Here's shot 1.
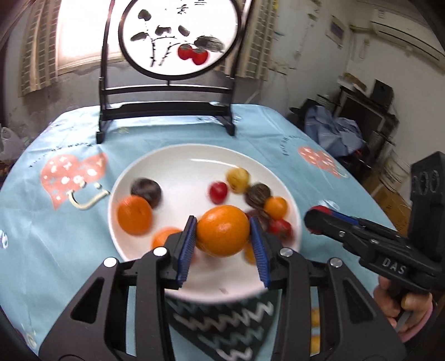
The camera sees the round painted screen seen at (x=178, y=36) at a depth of 29.3 cm.
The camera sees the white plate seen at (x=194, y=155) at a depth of 30.0 cm.
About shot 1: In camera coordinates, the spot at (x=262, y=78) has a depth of 90.0 cm.
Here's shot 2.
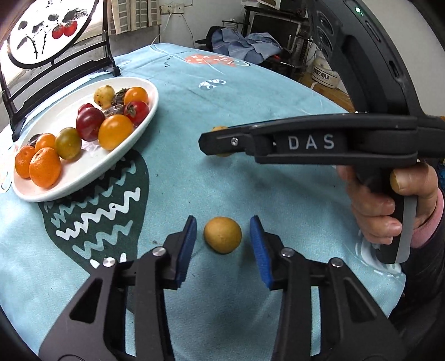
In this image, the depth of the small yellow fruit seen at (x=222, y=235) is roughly 10.9 cm.
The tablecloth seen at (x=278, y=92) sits 29.1 cm from the camera.
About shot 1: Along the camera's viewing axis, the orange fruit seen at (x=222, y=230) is 10.3 cm out.
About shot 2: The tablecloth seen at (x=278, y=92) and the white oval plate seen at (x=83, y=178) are 33.3 cm apart.
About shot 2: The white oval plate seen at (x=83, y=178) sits 10.7 cm from the camera.
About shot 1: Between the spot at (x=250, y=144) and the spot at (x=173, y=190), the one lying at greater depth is the spot at (x=250, y=144).
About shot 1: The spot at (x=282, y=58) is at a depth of 98.2 cm.
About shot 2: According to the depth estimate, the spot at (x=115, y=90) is 23.5 cm from the camera.
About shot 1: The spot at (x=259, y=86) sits 105.8 cm from the camera.
